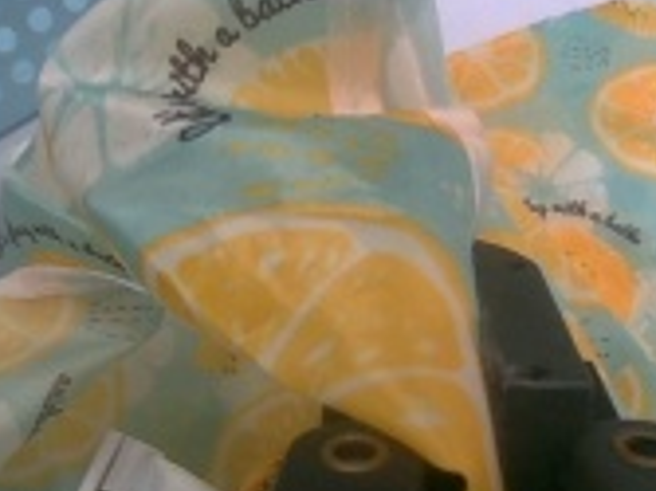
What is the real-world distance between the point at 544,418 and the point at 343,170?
0.133 feet

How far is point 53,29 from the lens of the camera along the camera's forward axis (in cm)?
32.0

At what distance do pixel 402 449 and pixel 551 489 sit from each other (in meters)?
0.01

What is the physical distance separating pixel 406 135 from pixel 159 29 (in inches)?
1.79

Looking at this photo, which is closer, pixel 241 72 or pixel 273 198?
pixel 273 198

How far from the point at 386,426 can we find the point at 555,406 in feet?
0.05

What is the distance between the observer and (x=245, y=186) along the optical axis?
10.3 cm

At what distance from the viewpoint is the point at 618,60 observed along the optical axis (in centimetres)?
29.9

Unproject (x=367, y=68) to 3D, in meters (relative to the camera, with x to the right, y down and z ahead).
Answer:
(0.006, -0.025, 0.123)

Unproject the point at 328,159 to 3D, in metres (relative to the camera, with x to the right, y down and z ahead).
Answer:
(0.000, -0.011, 0.107)

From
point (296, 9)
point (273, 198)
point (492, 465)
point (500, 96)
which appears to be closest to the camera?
point (492, 465)

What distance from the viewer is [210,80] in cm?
13.0

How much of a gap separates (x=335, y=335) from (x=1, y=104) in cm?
27.9

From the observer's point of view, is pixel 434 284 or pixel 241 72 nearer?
pixel 434 284

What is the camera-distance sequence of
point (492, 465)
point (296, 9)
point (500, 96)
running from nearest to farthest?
point (492, 465)
point (296, 9)
point (500, 96)

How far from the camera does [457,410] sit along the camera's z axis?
0.247 ft

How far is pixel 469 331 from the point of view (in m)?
0.08

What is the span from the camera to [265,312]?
89 millimetres

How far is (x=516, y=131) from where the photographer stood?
287 mm

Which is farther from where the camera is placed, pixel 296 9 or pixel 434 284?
pixel 296 9

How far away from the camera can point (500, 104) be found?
0.29 m

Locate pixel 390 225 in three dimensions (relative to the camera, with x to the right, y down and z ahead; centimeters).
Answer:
(0.7, -0.2, 9.4)

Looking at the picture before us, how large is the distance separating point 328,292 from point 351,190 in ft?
0.05
